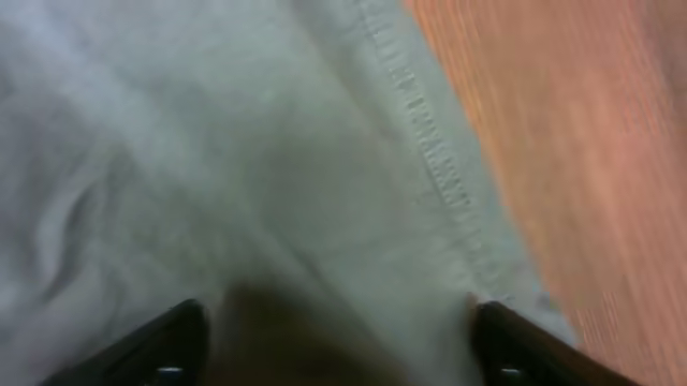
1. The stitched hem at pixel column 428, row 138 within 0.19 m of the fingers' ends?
yes
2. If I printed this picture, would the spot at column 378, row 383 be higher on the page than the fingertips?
no
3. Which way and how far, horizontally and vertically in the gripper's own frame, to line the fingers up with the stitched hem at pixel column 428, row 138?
right by 0.038 m / up by 0.029 m
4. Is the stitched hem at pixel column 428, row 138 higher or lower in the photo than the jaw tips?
higher
